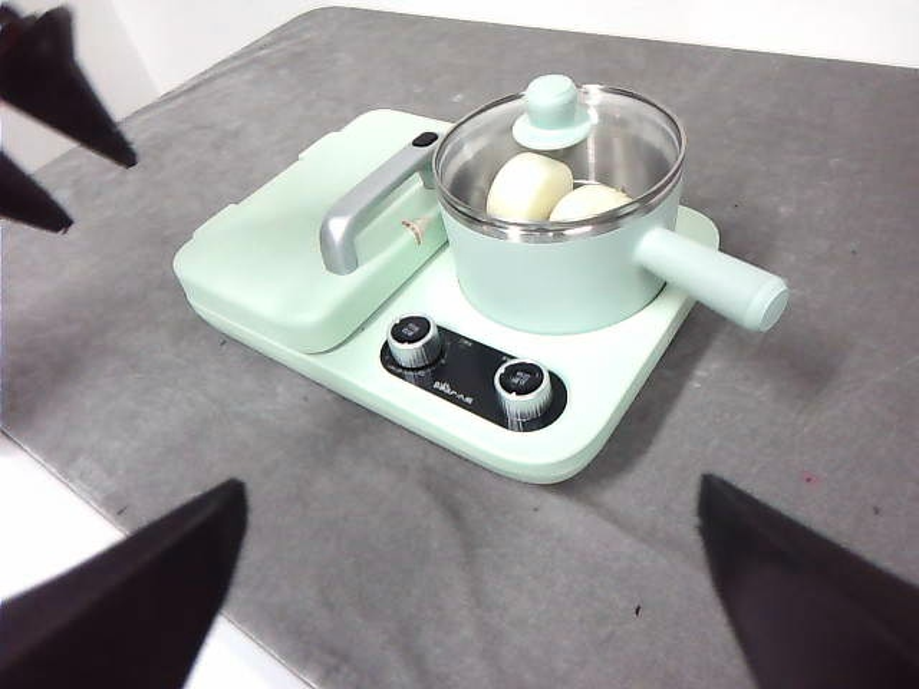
Which way is the steamer @ (553, 257) from the gripper, left or right? right
In this picture, how far from the camera is the steamer @ (553, 257)? Measure in centimetres. 37.3
